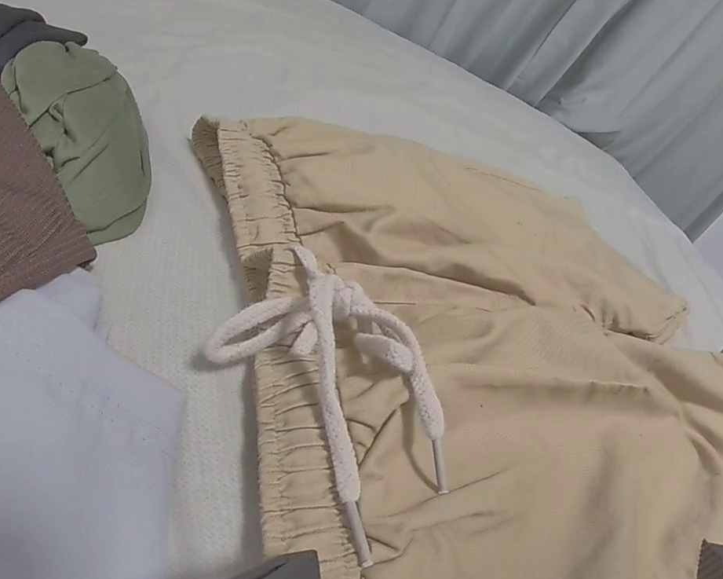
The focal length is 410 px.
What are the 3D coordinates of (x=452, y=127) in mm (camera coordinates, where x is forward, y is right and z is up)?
(523, 110, 216)

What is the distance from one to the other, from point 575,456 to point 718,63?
5.795ft

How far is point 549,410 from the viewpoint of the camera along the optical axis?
0.619 feet

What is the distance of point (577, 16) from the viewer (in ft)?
3.269

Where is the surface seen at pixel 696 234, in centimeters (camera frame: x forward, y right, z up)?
(168.3, 173.2, 36.5)

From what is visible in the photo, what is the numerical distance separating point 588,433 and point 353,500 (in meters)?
0.152

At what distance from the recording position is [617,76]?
1136 millimetres

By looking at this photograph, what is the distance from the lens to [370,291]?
188mm

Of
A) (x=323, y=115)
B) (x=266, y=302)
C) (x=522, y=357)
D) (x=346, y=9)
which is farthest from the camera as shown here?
(x=346, y=9)

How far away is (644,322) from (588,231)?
0.185m

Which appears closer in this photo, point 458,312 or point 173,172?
point 458,312

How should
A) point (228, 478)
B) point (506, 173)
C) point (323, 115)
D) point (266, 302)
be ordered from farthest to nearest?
1. point (506, 173)
2. point (323, 115)
3. point (266, 302)
4. point (228, 478)

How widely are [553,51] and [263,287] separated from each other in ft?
4.305

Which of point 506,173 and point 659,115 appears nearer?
point 506,173

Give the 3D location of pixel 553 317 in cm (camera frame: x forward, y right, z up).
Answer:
(20.9, 10.6, -1.4)

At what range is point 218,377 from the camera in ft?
0.519

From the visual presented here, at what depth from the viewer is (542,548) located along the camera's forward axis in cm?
13.1

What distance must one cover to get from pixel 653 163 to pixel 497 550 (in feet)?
6.090

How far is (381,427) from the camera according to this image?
0.474 ft

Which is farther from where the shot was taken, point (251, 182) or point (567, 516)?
point (251, 182)

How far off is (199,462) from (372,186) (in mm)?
160

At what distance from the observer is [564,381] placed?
191 millimetres

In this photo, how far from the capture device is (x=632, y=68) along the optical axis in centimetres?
110.9
